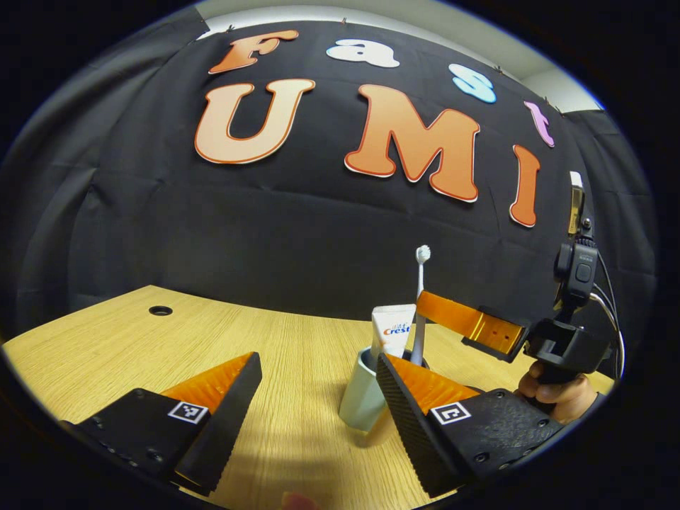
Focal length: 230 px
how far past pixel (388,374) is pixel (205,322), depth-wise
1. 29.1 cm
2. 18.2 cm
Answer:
1.
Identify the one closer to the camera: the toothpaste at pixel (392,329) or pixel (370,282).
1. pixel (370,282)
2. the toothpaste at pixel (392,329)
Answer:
2.
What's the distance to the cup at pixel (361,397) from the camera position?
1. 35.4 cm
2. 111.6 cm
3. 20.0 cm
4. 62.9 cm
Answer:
3.
